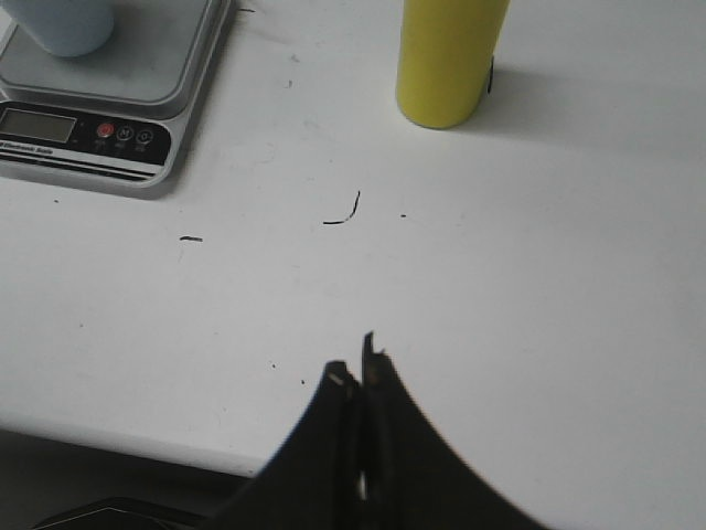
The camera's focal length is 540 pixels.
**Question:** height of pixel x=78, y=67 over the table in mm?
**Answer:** 37

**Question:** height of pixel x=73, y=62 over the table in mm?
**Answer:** 37

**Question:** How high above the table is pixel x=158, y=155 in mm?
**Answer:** 21

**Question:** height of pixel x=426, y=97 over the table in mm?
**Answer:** 33

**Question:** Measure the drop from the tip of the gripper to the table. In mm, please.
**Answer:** 222

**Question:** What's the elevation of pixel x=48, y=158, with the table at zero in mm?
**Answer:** 20

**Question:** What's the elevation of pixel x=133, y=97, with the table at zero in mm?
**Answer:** 36

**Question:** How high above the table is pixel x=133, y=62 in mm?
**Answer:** 37

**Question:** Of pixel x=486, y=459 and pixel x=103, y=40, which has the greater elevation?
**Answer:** pixel x=103, y=40

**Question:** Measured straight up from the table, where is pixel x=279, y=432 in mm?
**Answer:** 0

